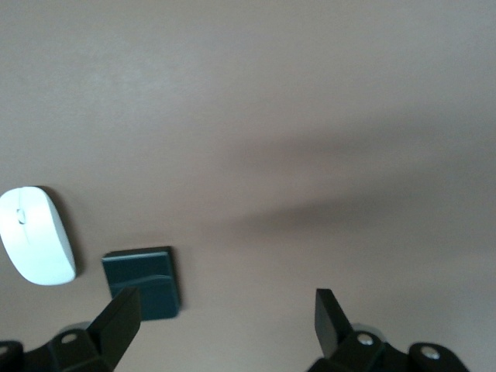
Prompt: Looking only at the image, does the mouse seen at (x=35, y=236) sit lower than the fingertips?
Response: No.

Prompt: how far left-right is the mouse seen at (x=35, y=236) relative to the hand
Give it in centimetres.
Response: Close to 20.7 centimetres left.

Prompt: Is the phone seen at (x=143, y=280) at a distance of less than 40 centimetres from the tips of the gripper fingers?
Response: Yes

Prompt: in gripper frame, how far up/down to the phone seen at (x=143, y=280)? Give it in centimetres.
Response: It's 6.0 centimetres down.

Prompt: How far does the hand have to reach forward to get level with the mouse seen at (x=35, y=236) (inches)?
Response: That'd be 5.6 inches.

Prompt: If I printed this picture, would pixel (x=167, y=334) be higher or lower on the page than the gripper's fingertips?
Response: Pixel (x=167, y=334) is lower in the picture.

